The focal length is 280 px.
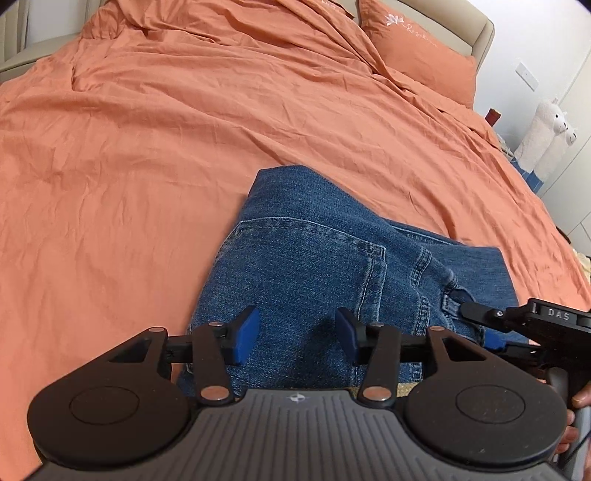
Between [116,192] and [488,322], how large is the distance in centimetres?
35.9

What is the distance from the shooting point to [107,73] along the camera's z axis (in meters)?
0.335

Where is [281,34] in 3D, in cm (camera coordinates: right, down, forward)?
(-4.1, -59.5, 60.4)

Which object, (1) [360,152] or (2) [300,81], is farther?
(2) [300,81]

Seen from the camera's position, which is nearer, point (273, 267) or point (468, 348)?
point (468, 348)

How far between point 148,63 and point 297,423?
1.926 feet

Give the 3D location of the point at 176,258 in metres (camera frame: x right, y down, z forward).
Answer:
(-0.097, 0.009, 0.209)

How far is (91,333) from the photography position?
0.150m

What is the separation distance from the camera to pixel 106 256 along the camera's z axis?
0.187 meters

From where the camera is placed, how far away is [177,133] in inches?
11.25

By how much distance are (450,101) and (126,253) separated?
1146mm

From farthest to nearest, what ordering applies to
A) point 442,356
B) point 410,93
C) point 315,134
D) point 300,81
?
point 410,93 > point 300,81 > point 315,134 > point 442,356

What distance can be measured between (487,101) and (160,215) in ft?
6.198

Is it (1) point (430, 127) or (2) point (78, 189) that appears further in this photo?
(1) point (430, 127)

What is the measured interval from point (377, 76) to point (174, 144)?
0.688 metres

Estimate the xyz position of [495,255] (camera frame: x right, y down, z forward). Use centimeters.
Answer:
(29.6, 1.3, 33.3)

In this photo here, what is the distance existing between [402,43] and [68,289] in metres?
1.187

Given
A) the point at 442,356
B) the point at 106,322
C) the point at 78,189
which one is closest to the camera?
the point at 442,356

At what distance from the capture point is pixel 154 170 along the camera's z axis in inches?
9.81

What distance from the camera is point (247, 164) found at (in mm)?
293

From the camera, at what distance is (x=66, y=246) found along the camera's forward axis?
0.175 m

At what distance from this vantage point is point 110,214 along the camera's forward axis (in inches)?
8.22

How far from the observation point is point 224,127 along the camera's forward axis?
0.304 meters
